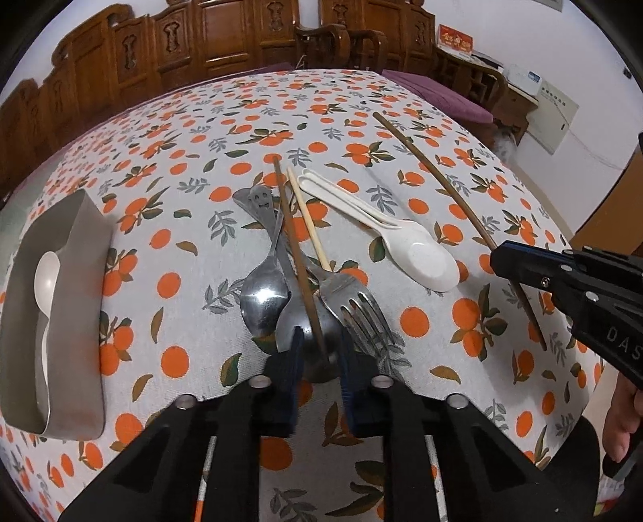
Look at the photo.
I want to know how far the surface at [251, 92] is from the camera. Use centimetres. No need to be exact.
35 cm

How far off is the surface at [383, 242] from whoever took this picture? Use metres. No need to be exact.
0.18 m

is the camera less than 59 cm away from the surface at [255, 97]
Yes

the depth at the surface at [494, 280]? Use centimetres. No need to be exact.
17 cm

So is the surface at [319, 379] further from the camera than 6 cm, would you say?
Yes

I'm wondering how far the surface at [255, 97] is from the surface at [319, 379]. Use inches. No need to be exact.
17 in

